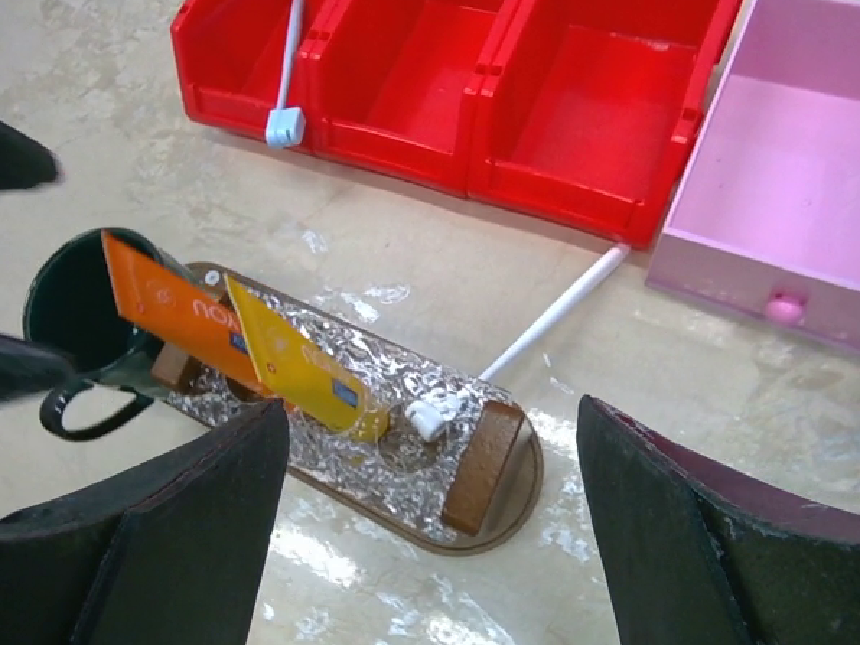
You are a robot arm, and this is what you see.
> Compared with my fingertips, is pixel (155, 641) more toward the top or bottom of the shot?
bottom
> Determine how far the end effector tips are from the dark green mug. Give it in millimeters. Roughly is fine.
290 mm
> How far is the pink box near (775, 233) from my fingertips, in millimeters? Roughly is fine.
306 mm
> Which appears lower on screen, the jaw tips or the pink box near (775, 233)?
the jaw tips
